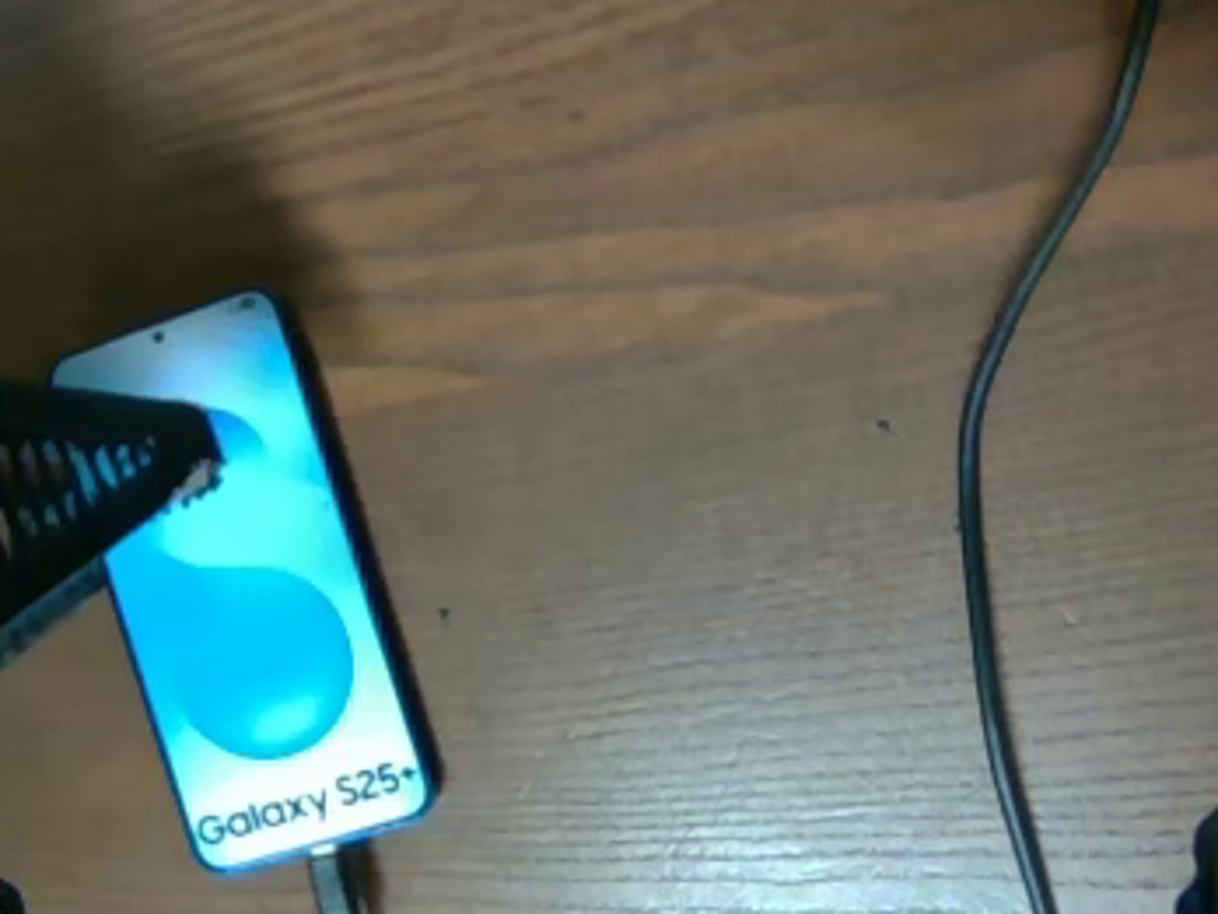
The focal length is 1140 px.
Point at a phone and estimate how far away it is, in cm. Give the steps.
Location: (246, 576)
Edge pixels: (167, 324), (325, 846)
Apparent size = sqrt((325 - 167)^2 + (846 - 324)^2) = 545 px
True size: about 15.5 cm
Depth = focal length * true size / apparent size = 1140 * 15.5 / 545 = 32.4 cm
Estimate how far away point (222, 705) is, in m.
0.325
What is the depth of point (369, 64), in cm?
30.9
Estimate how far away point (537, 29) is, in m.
0.292
